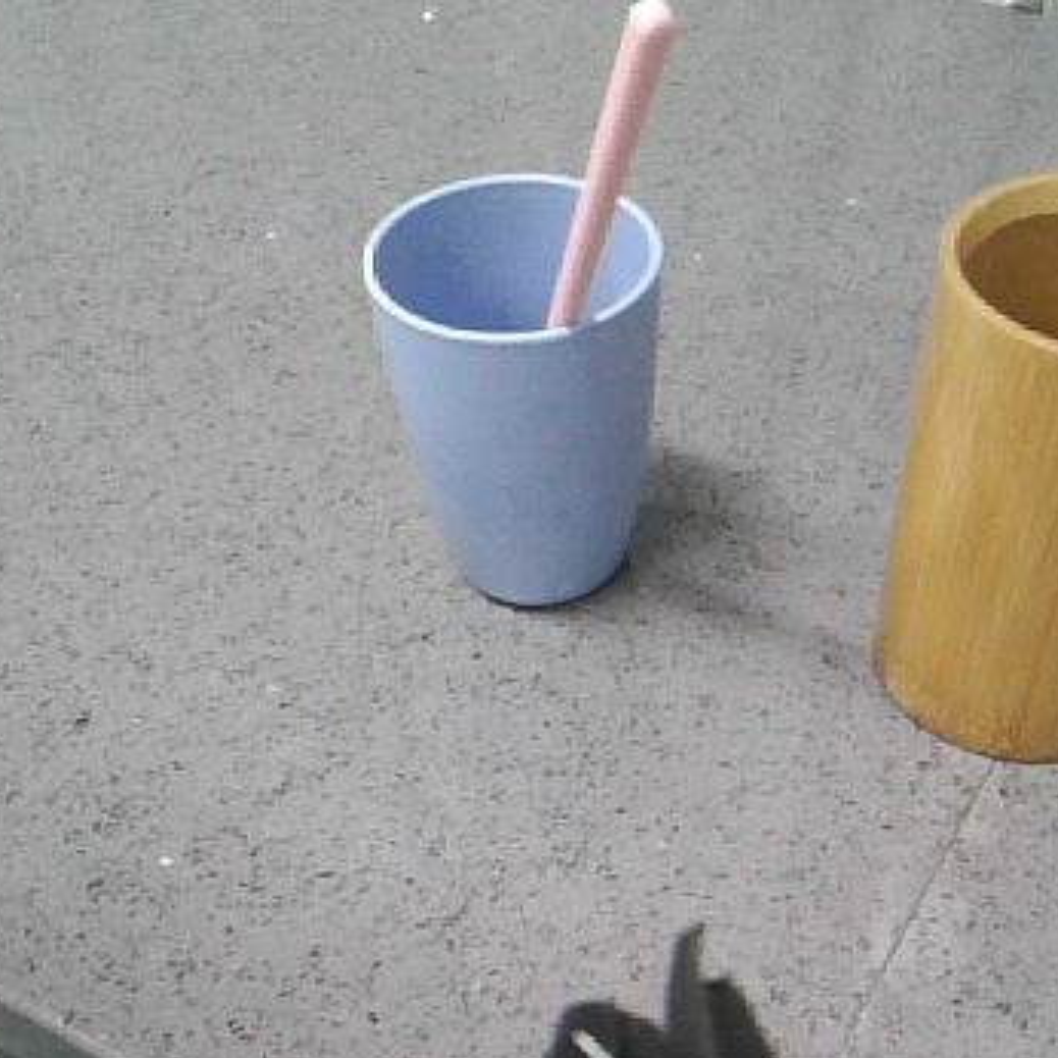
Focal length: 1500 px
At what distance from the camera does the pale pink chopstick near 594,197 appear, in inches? 12.7
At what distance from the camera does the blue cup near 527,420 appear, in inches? 15.2
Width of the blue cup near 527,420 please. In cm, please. 6.8
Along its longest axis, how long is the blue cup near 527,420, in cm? 12.0
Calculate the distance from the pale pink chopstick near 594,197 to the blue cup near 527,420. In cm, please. 7.4
